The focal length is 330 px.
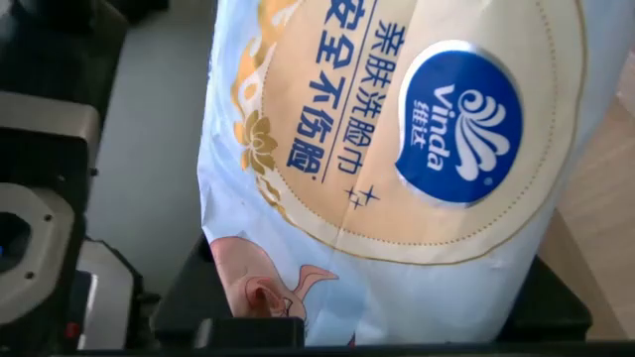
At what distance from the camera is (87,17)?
0.42 m

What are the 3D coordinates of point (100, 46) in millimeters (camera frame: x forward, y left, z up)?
(434, 293, 180)

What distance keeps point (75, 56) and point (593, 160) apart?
0.69 metres

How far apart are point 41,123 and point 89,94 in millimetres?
64

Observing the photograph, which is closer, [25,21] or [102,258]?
[25,21]

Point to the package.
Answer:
(398, 259)

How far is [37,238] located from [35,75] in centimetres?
20.4

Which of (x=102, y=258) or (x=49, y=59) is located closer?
(x=49, y=59)

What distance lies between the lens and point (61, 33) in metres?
0.41

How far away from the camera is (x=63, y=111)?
0.39m

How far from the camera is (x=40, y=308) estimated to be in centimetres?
32.4

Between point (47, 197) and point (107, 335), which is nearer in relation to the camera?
point (47, 197)

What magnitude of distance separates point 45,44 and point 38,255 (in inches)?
10.49

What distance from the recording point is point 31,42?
1.310 ft

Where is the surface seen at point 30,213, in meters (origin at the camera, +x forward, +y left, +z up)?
(0.340, 0.304, -0.037)

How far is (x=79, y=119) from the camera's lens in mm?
395

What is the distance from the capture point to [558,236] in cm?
45.9

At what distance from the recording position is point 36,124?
1.237 feet
